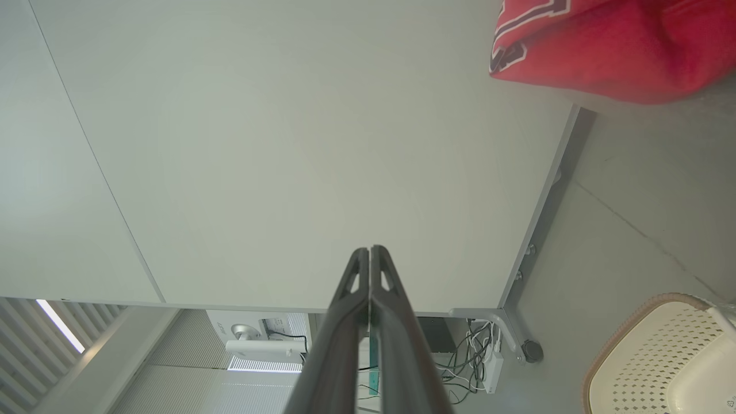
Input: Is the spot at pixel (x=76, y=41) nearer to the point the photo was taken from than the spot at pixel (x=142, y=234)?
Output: yes
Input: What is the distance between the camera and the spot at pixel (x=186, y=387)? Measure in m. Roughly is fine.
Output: 1.80 m
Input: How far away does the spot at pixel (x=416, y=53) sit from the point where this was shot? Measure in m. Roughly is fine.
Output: 0.59 m
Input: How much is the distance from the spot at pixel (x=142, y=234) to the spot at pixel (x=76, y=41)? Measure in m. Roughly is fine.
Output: 0.50 m
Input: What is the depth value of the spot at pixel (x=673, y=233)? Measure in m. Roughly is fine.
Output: 0.47 m
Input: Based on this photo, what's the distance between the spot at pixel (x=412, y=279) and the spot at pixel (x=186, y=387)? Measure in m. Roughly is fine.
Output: 1.82 m
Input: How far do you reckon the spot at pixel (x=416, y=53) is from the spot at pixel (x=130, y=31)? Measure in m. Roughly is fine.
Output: 0.60 m
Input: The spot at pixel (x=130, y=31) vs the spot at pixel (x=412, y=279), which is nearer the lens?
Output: the spot at pixel (x=130, y=31)
